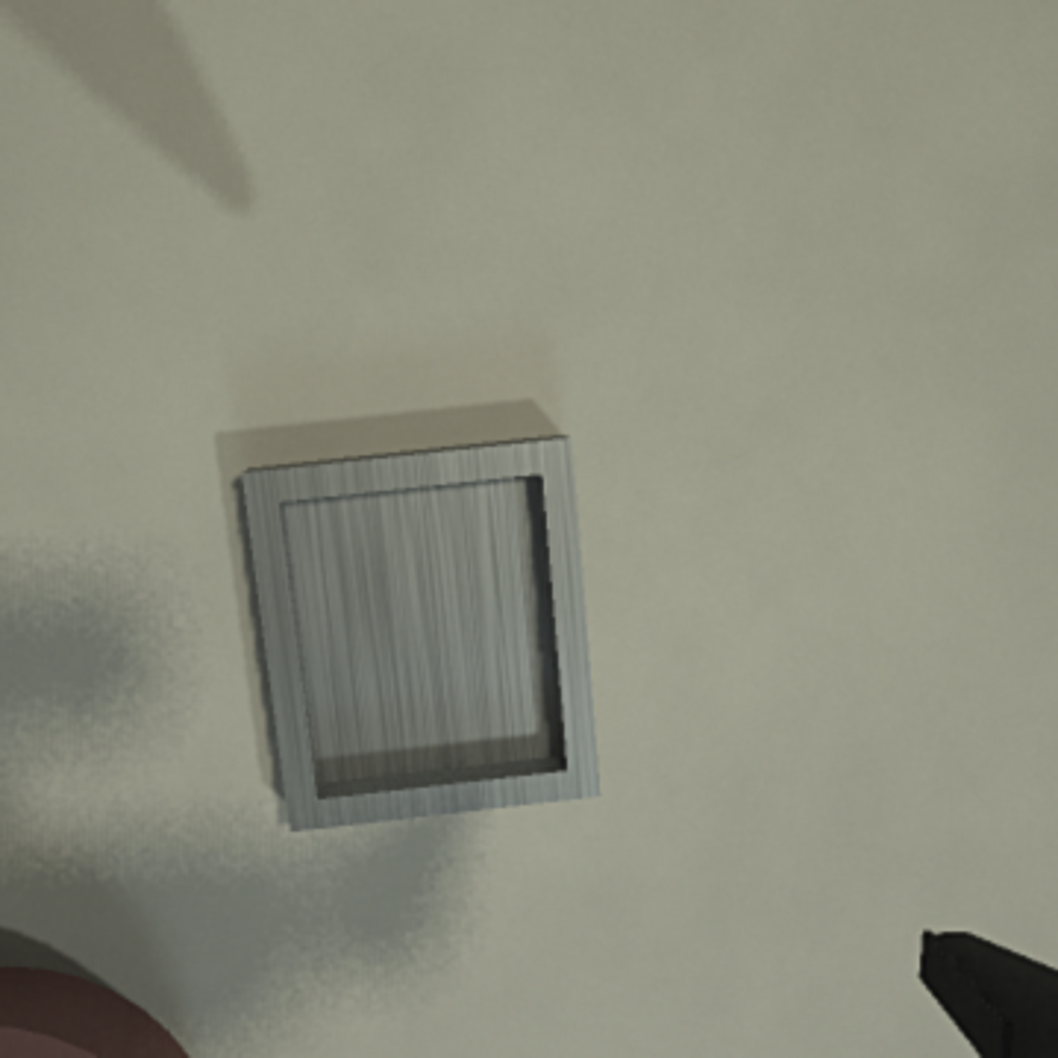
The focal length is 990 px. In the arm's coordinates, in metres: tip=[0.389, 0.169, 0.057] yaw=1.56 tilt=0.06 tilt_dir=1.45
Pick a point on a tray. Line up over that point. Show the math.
Tray: at (424, 630)
Where the gripper would land: (411, 629)
Offset right in the picture: about 0.003 m
Offset up in the picture: about 0.000 m
Picture right, in the arm's axes = (cos(yaw), sin(yaw)) = (cos(1.56), sin(1.56)) = (0.011, 1.000)
Picture up, in the arm's axes = (-sin(yaw), cos(yaw)) = (-1.000, 0.011)
Move = offset right * picture right + offset up * picture up = 0.003 * (0.011, 1.000) + 0.000 * (-1.000, 0.011) = (0.000, 0.003) m
Goal = tip + move = (0.389, 0.169) + (0.000, 0.003) = (0.389, 0.172) m
Distance to move = sqrt(0.000^2 + 0.003^2) = 0.003 m
Lined up to begin with (within 0.02 m)? 0.003 < 0.02, so yes
